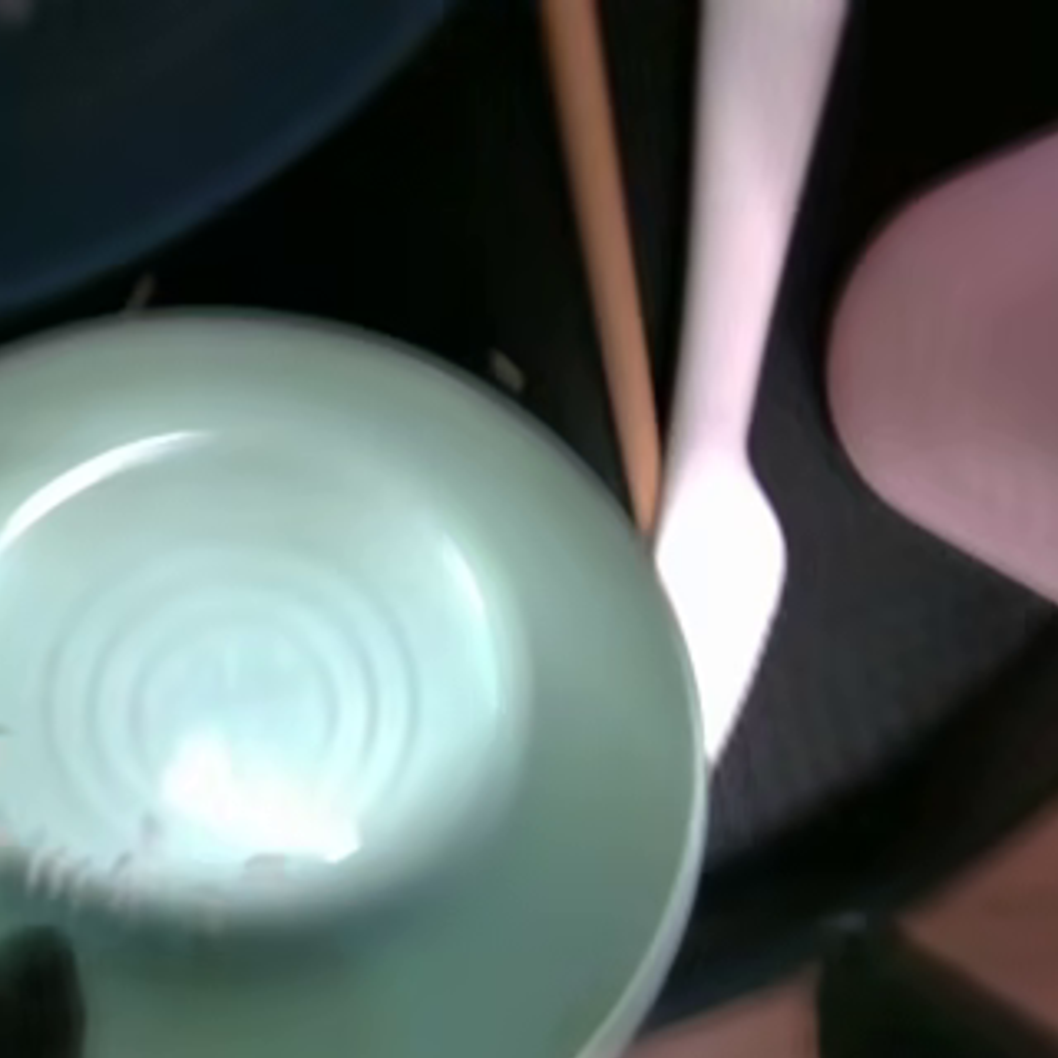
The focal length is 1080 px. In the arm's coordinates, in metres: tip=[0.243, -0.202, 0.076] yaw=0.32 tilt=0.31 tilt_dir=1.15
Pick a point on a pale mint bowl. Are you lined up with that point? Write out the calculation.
Pale mint bowl: pixel (196, 709)
Going straight down, the gripper lands at: (344, 707)
Offset right in the image ≈ -0.022 m
Offset up in the image ≈ 0.001 m
Image right, in the arm's axes = (cos(yaw), sin(yaw)) = (cos(0.32), sin(0.32)) = (0.949, 0.315)
Image up, in the arm's axes = (-sin(yaw), cos(yaw)) = (-0.315, 0.949)
Move = offset right × image right + offset up × image up = -0.022 × (0.949, 0.315) + 0.001 × (-0.315, 0.949) = (-0.021, -0.006) m
Goal = tip + move = (0.243, -0.202) + (-0.021, -0.006) = (0.222, -0.208) m
Distance to move = √((-0.021)² + (-0.006)²) = 0.022 m
Lined up (within 0.02 m)? 0.022 ≥ 0.02, so no
